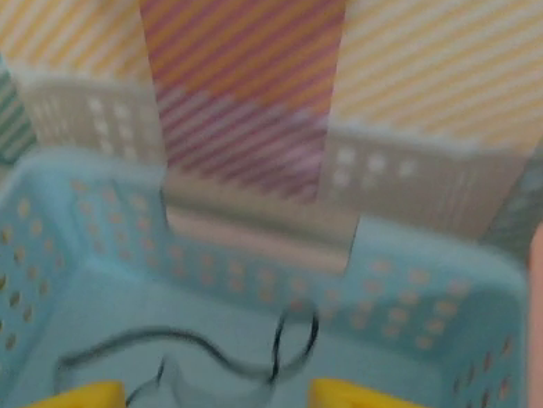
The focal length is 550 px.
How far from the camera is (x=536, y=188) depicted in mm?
261

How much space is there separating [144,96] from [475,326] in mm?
183

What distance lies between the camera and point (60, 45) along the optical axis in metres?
0.257

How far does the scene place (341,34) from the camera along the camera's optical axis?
220 millimetres

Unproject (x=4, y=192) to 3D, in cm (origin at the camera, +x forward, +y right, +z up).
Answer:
(21.5, -11.1, 0.5)

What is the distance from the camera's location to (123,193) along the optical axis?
0.746ft

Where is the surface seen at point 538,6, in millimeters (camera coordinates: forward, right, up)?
(196, 90, 67)

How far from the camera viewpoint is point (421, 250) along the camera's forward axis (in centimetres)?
20.5

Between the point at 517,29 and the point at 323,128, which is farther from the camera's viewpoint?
the point at 323,128

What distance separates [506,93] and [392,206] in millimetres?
85

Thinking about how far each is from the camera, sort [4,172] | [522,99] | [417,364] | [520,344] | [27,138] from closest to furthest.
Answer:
[520,344] → [522,99] → [417,364] → [27,138] → [4,172]

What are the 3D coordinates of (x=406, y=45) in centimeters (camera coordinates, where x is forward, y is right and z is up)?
(21.8, 5.2, 6.2)

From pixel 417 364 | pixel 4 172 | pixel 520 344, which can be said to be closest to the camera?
pixel 520 344

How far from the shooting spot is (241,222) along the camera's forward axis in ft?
0.722

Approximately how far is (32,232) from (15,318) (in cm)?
4.1

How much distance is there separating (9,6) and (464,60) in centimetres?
20.4

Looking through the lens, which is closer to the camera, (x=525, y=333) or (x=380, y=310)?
(x=525, y=333)

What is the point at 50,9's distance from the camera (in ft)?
0.789

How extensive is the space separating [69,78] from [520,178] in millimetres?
224

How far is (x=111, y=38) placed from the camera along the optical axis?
0.811 feet

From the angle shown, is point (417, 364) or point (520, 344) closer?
point (520, 344)

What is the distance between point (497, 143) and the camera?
0.811ft

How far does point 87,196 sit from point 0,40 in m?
0.103
